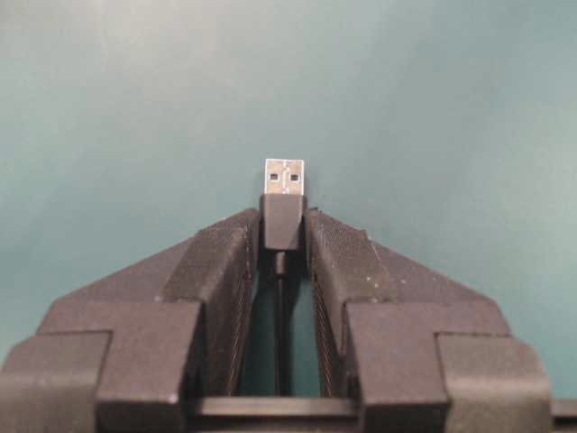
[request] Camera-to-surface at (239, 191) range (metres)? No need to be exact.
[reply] The distance between the lens and the surface at (239, 191) is 0.16 m.
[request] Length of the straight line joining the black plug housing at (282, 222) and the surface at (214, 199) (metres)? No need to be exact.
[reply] From the black plug housing at (282, 222) to the surface at (214, 199) it is 0.02 m.
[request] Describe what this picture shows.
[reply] A dark, blocky two-fingered gripper holds a USB plug with a silver metal tip and a dark cable over a plain teal surface.
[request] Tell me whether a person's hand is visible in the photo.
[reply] No, there is no person's hand in view.
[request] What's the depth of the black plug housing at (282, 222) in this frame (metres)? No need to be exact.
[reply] By my estimate, the black plug housing at (282, 222) is 0.16 m from the camera.
